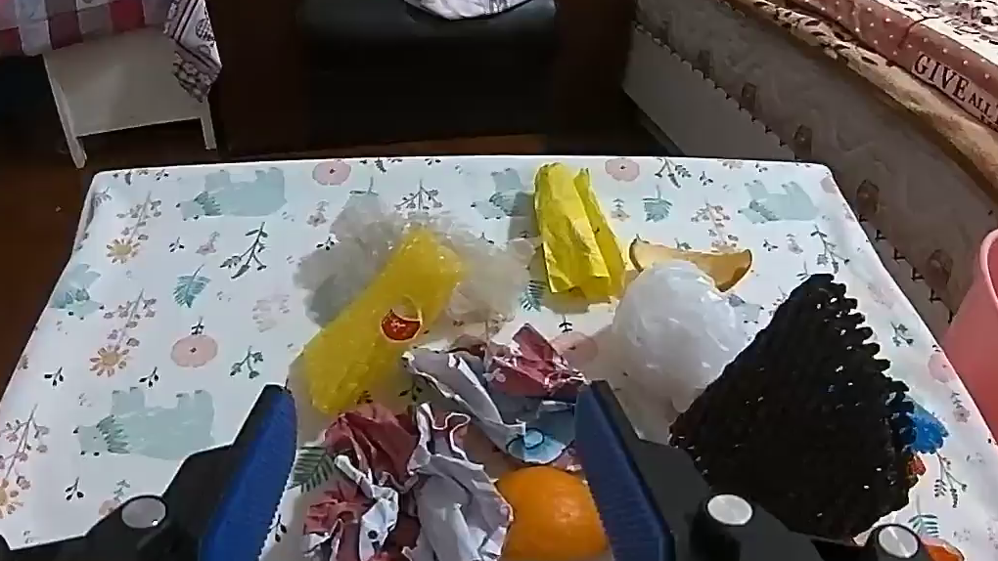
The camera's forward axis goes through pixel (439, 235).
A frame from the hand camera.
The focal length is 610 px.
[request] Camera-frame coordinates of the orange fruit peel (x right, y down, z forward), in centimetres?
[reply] (3.6, 9.0, 18.4)
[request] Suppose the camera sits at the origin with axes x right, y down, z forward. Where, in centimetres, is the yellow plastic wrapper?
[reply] (-2.7, 3.3, 23.3)
